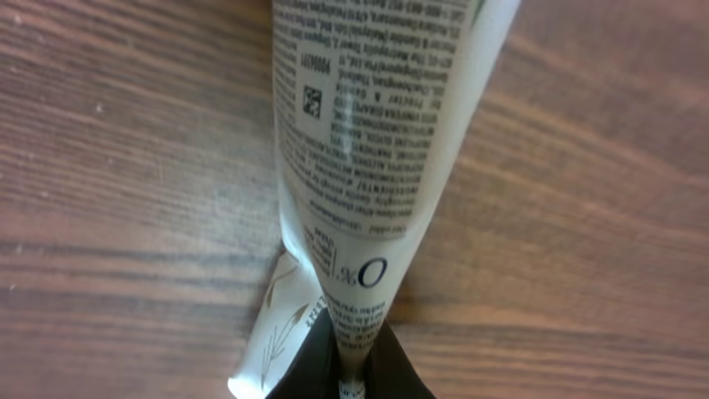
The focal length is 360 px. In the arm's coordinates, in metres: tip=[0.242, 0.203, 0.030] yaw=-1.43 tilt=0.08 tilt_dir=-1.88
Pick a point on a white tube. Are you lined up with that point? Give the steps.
White tube: at (384, 61)
Spot straight below the gripper: (350, 329)
Offset right in the image ≈ 0.007 m
Offset up in the image ≈ 0.066 m
Image right, in the arm's axes = (cos(yaw), sin(yaw)) = (cos(-1.43), sin(-1.43)) = (0.140, -0.990)
Image up, in the arm's axes = (-sin(yaw), cos(yaw)) = (0.990, 0.140)
Move = offset right × image right + offset up × image up = 0.007 × (0.140, -0.990) + 0.066 × (0.990, 0.140) = (0.066, 0.002) m
Target = tip + move = (0.242, 0.203) + (0.066, 0.002) = (0.308, 0.205) m
Length of the move = √(0.066² + 0.002²) = 0.066 m
Lined up (within 0.02 m)? 0.066 ≥ 0.02, so no
